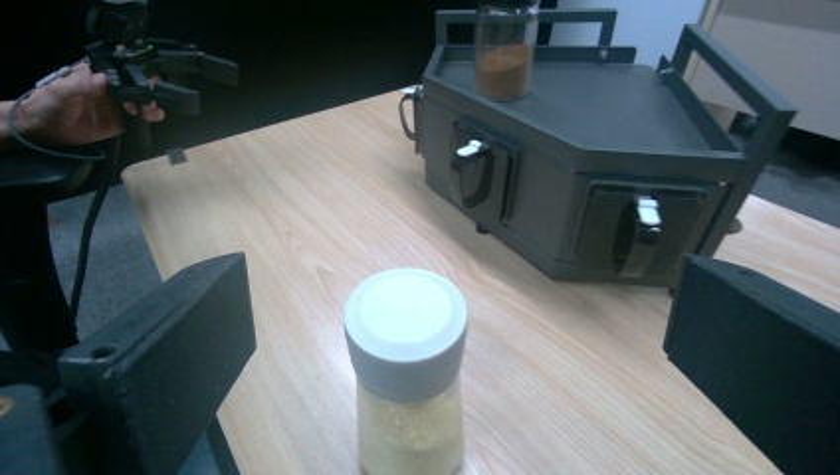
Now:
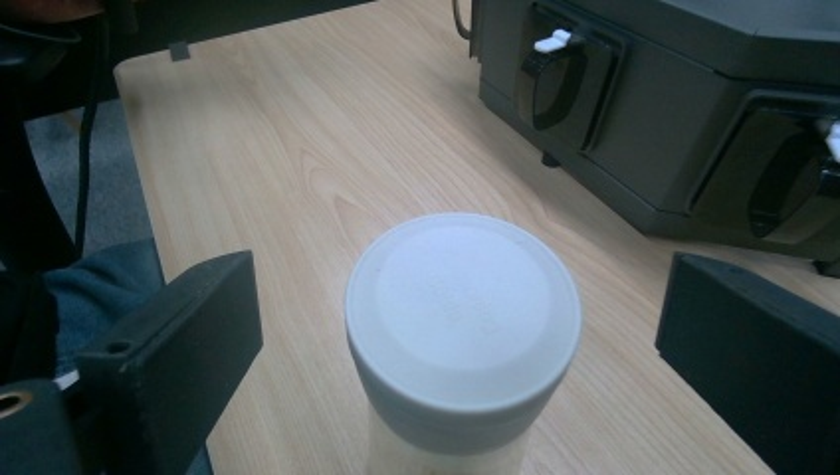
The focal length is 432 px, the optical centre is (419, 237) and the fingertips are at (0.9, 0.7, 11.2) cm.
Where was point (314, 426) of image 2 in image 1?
[315, 436]
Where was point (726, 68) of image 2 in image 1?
[573, 167]
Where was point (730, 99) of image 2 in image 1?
[580, 186]
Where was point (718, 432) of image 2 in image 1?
[602, 411]
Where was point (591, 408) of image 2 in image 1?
[515, 405]
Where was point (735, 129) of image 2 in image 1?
[589, 203]
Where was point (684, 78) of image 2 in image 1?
[554, 172]
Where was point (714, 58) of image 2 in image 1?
[565, 161]
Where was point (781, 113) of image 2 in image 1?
[611, 194]
